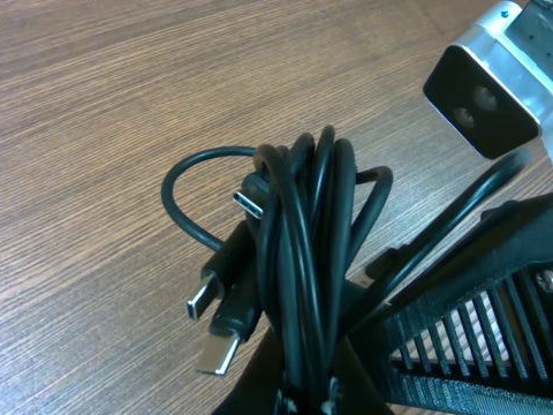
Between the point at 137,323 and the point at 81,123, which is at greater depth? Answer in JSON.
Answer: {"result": "point at 81,123"}
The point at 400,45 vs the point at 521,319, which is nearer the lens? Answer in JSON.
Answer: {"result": "point at 521,319"}
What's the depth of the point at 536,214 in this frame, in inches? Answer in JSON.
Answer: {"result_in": 3.5}
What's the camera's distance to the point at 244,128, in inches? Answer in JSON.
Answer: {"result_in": 11.7}
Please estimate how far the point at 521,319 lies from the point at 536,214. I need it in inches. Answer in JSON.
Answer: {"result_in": 1.1}
